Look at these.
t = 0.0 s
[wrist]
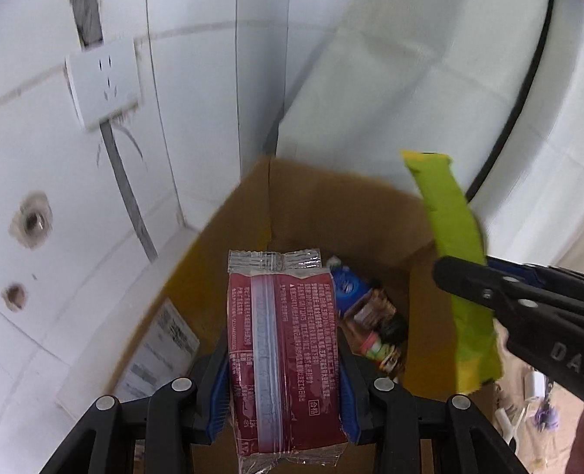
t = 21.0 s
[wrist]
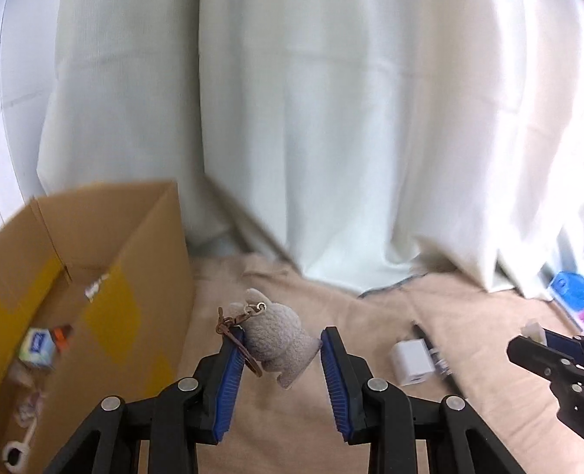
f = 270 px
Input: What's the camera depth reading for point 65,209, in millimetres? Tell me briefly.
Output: 256mm or so.
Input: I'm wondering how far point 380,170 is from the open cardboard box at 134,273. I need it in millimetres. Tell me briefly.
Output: I get 294mm.
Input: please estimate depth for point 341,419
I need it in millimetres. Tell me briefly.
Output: Close to 65mm.
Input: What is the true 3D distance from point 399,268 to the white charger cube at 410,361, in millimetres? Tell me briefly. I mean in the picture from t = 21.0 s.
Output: I'd say 190mm.
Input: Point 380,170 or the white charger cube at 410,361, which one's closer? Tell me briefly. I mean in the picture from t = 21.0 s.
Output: The white charger cube at 410,361.
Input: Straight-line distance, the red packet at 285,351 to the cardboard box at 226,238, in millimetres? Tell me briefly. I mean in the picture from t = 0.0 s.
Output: Best guess: 180mm.
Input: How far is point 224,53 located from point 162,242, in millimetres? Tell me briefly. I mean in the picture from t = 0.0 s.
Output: My estimate is 314mm.
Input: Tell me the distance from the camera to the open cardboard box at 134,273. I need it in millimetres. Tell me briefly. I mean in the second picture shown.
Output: Somewhere near 168mm.
